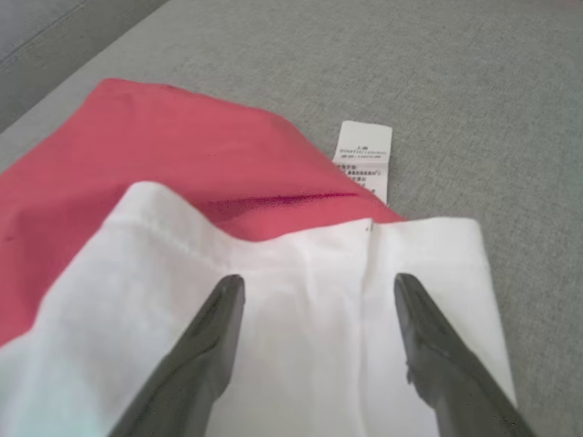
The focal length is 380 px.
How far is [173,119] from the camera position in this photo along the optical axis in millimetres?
193

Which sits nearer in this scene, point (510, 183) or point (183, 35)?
point (510, 183)

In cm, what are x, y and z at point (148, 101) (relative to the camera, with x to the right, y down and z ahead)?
(-7.5, -6.2, 21.1)

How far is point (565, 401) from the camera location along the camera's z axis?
0.416ft

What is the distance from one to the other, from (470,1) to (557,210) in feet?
0.613

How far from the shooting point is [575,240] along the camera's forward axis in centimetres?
16.5

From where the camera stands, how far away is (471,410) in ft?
0.201

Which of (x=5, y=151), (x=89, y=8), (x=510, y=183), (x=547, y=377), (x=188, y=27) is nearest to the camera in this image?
(x=547, y=377)

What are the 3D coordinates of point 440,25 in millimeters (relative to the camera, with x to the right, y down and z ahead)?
(102, -132, 261)

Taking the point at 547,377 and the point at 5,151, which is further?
the point at 5,151

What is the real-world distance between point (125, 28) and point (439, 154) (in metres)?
0.372

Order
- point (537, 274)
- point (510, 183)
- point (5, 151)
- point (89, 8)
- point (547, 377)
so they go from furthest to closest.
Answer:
point (89, 8) > point (5, 151) > point (510, 183) > point (537, 274) > point (547, 377)

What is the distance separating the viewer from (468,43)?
0.815 ft

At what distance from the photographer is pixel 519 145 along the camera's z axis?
0.648ft

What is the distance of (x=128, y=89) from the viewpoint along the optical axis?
22.7cm

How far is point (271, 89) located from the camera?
0.743 ft

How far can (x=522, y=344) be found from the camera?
0.139 metres

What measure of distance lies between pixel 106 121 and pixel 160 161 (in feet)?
0.203

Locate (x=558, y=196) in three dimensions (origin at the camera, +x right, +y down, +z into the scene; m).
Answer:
(0.134, -0.012, 0.179)

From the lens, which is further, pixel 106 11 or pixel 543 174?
pixel 106 11

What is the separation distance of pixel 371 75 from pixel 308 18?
0.253 ft

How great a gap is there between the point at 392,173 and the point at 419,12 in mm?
154

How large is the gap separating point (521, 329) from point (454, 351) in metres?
0.093
